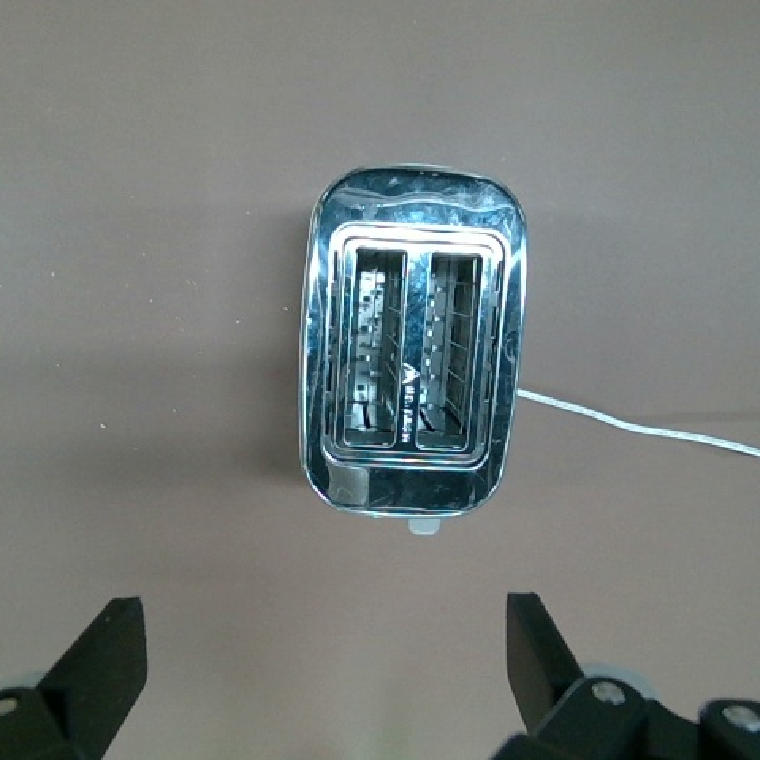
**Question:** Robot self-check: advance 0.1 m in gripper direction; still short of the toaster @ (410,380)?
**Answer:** Yes

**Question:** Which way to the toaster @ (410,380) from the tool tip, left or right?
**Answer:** right

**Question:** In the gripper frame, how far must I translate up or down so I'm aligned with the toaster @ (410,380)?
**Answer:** 0.029 m up

